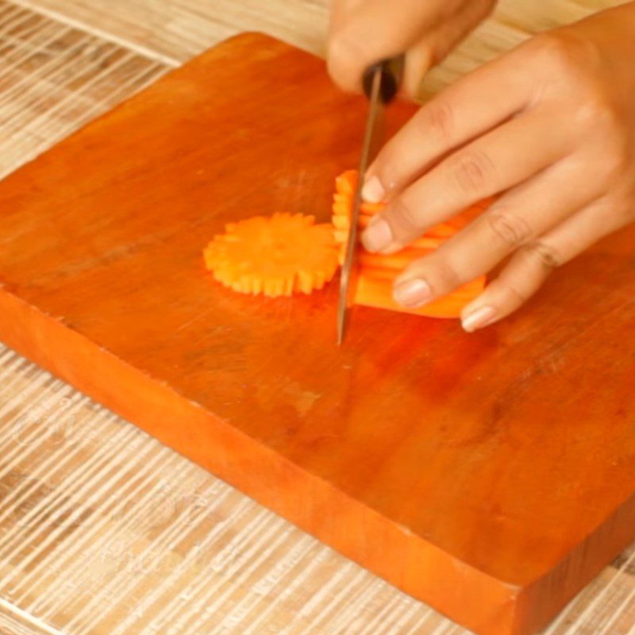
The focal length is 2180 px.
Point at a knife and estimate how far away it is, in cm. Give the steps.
Location: (371, 144)
Opposite edges: (337, 341), (385, 60)
Apparent size = sqrt((385 - 337)^2 + (341 - 60)^2) = 285 px
Actual size ≈ 12.1 cm
Distance = focal length * actual size / apparent size = 2180 * 12.1 / 285 = 92.6 cm
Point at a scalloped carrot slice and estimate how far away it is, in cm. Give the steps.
Location: (273, 255)
Opposite edges: (205, 259), (336, 252)
Apparent size = sqrt((336 - 205)^2 + (259 - 252)^2) = 131 px
Actual size ≈ 5.6 cm
Distance = focal length * actual size / apparent size = 2180 * 5.6 / 131 = 93.2 cm
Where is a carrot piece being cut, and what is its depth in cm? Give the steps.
Location: (396, 262)
Opposite edges: (332, 209), (469, 302)
Apparent size = sqrt((469 - 332)^2 + (302 - 209)^2) = 166 px
Actual size ≈ 6.9 cm
Distance = focal length * actual size / apparent size = 2180 * 6.9 / 166 = 90.6 cm
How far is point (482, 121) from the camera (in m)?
0.866
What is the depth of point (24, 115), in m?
1.081
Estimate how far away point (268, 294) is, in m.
0.921
